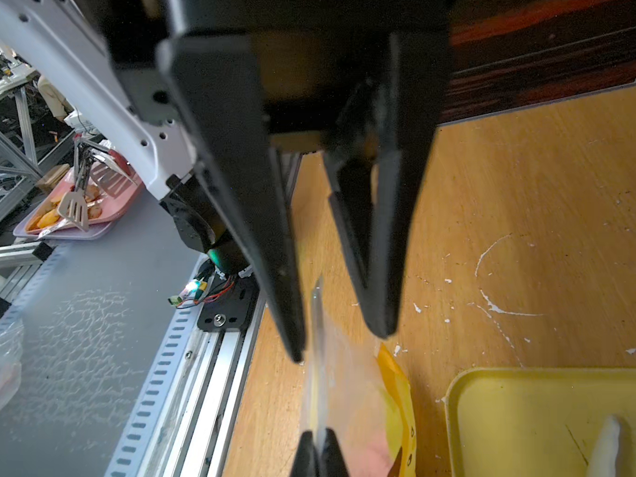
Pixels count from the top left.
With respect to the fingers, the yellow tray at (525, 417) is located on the right.
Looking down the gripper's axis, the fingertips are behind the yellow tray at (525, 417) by eleven centimetres.
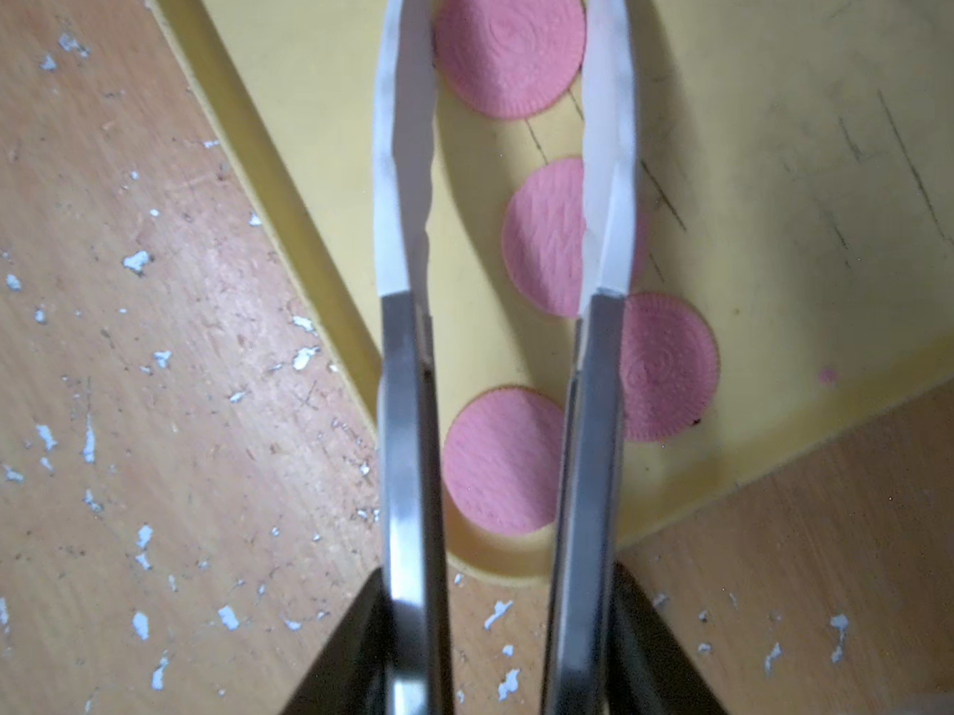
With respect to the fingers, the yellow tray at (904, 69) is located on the right.
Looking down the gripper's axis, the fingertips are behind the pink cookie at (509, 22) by ten centimetres.
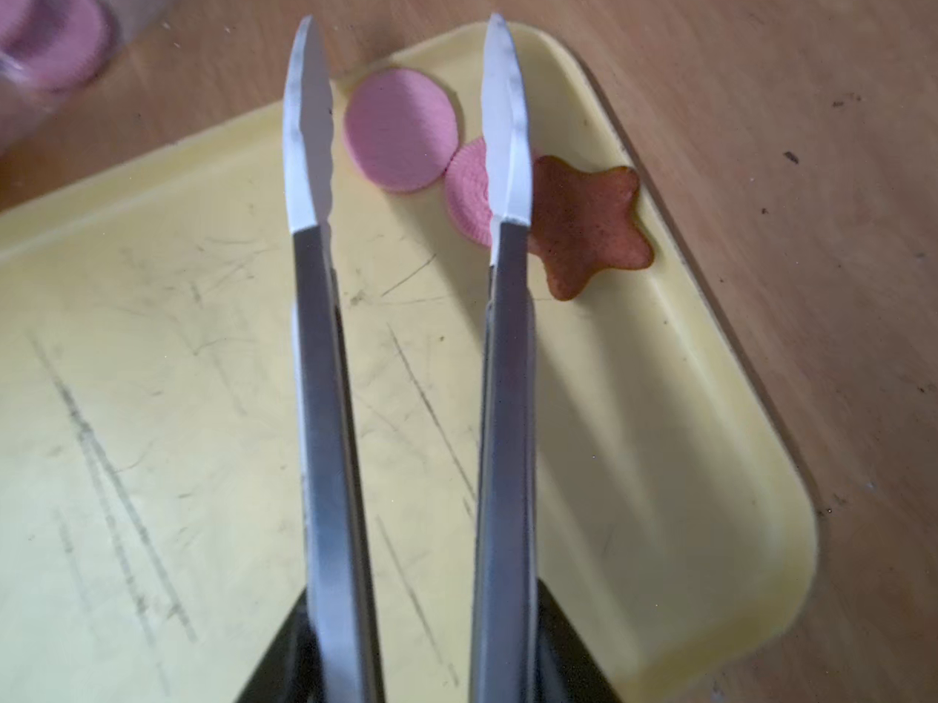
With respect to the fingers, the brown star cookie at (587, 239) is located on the right.
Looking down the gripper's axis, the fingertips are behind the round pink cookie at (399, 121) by fourteen centimetres.
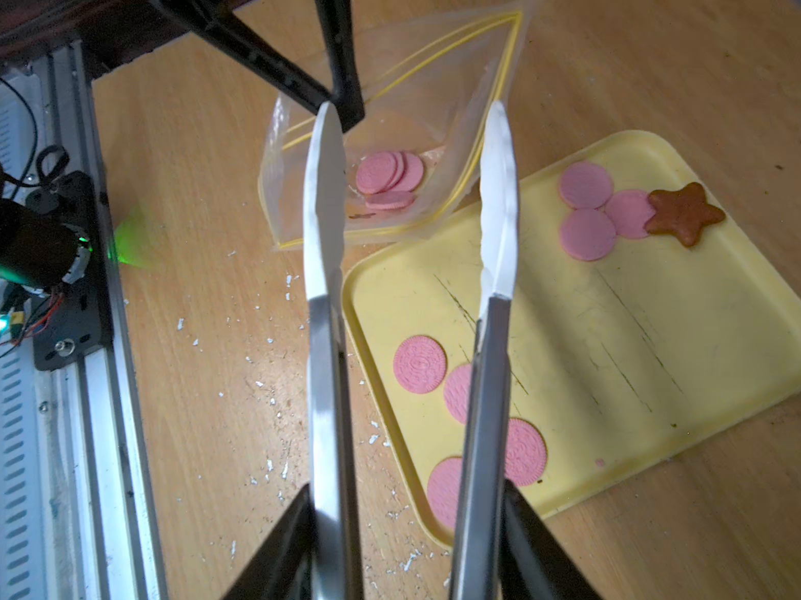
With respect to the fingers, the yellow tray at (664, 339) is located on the right.
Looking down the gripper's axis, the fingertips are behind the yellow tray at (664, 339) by sixteen centimetres.
